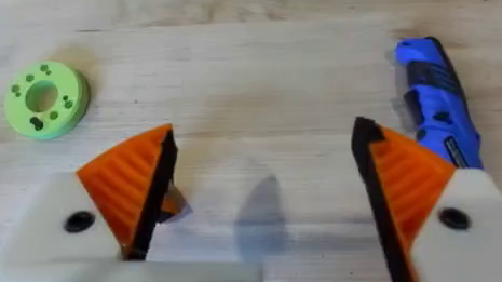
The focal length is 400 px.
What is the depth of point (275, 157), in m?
0.41
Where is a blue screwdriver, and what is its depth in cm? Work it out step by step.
Location: (434, 97)
Edge pixels: (411, 115), (463, 96)
Size in the image = √((463 - 411)² + (115 - 96)²) = 55 px
Actual size ≈ 5.0 cm
Depth = focal length × actual size / size in the image = 400 × 5.0 / 55 = 36.4 cm
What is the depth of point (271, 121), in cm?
41.9
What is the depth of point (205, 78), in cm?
43.8
